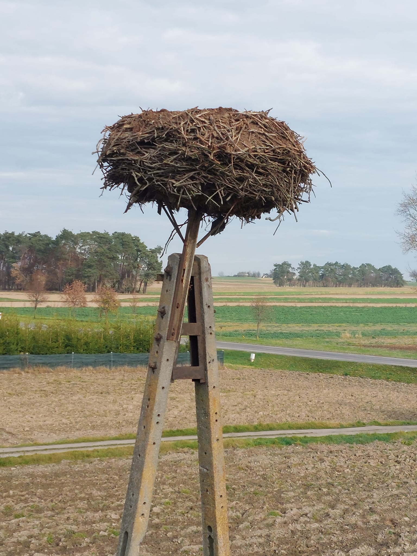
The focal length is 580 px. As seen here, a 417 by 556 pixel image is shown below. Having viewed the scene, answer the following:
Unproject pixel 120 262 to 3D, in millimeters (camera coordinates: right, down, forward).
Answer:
(-7285, -1264, 47500)

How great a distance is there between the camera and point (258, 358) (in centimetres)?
2998

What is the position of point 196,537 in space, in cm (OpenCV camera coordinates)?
(-13, 300, 668)

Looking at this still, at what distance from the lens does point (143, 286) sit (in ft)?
207

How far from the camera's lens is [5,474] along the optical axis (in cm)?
942

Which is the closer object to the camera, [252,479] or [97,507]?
[97,507]

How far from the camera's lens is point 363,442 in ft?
41.0

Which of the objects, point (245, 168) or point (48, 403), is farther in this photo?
point (48, 403)

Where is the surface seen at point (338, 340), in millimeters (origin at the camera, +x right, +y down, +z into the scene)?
(9765, 4683, 43312)

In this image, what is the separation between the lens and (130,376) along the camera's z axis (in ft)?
73.5

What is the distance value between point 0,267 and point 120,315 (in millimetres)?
12622

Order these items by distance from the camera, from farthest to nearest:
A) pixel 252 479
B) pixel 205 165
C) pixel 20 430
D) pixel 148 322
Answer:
pixel 148 322 → pixel 20 430 → pixel 252 479 → pixel 205 165

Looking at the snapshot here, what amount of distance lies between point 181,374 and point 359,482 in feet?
20.7

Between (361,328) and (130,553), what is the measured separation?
53666mm

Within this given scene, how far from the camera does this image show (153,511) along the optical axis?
758 centimetres

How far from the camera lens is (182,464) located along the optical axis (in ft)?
33.2

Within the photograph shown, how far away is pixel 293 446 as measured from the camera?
11875 mm

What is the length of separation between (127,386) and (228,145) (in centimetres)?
1719

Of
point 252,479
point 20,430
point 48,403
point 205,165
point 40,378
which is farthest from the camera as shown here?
point 40,378

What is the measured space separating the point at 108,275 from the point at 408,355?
80.4 ft

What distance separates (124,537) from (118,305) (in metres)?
33.8

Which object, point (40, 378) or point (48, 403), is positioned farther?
point (40, 378)

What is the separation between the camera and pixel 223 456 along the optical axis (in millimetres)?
4336
